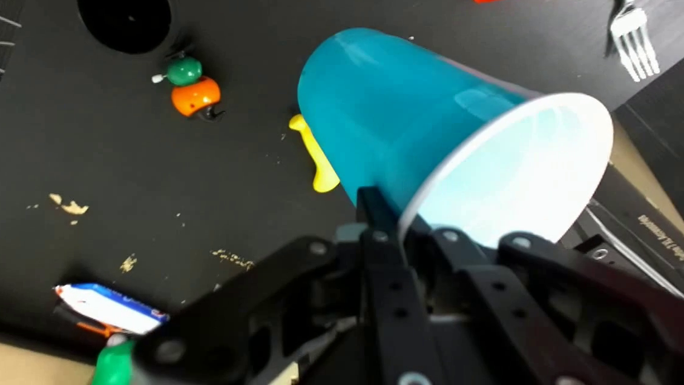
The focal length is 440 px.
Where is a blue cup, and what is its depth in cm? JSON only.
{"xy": [467, 144], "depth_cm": 13.0}
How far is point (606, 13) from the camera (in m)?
0.394
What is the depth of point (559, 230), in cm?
18.9
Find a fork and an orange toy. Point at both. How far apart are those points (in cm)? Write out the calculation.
Fork: at (628, 23), depth ~ 40.1 cm
Orange toy: at (195, 97), depth ~ 39.8 cm
Difference across the image ~ 39.5 cm
Depth difference = 40.1 - 39.8 = 0.3 cm
Total distance = sqrt(difference across the image**2 + depth difference**2) = sqrt(39.5**2 + 0.3**2) = 39.5 cm
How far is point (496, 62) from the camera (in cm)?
41.9
